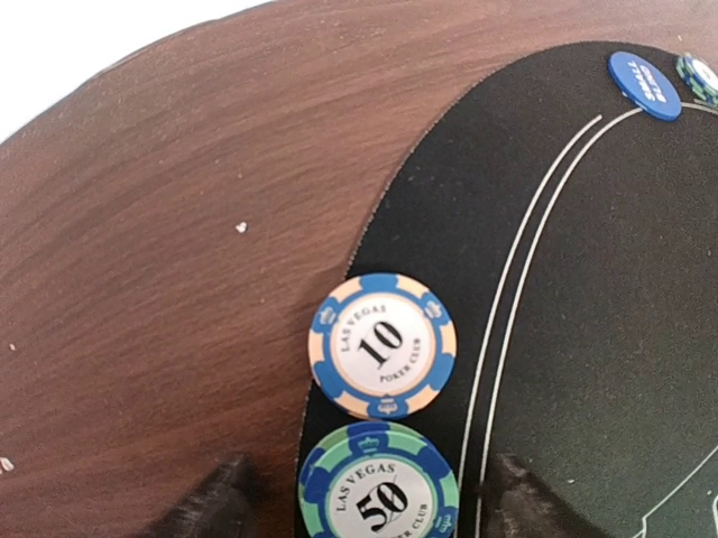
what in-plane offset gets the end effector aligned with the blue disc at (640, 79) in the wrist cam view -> Shift 0.144 meters right and 0.125 meters up.
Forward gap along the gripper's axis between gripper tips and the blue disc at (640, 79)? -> About 0.118 meters, forward only.
